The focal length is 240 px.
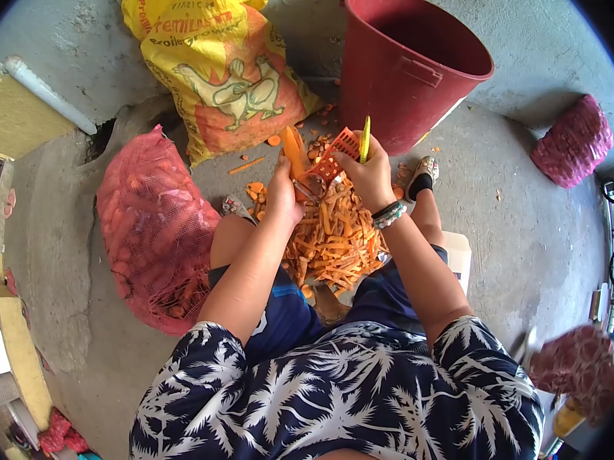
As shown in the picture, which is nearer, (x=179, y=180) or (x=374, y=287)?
(x=374, y=287)

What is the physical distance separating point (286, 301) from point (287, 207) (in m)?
0.16

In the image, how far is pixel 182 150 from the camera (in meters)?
0.94

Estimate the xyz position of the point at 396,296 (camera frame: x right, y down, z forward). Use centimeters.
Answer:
(17.4, 12.7, 42.1)

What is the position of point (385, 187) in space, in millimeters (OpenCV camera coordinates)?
(109, -59, 311)

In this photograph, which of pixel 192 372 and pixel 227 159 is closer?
pixel 192 372

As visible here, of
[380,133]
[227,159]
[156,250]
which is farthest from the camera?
[227,159]

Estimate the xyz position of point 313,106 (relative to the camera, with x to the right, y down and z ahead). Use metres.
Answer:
(0.030, -0.490, 0.844)

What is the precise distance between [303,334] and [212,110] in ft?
2.21

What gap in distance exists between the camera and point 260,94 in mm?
633

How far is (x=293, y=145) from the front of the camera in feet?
1.25

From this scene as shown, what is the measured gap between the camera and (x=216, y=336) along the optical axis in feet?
0.85

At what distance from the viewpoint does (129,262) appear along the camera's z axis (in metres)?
0.55

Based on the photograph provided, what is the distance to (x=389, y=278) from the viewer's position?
45.7cm

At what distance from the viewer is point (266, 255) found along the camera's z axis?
335 mm

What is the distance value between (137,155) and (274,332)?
67.2 centimetres

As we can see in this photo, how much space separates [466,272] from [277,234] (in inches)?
31.15

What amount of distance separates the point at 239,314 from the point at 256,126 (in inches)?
24.48

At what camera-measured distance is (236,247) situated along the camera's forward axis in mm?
344

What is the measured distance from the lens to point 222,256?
35.9 cm

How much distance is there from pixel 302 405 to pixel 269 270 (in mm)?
205

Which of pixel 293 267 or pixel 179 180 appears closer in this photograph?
pixel 179 180

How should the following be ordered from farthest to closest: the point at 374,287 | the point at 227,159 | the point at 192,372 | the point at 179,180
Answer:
the point at 227,159 → the point at 179,180 → the point at 374,287 → the point at 192,372
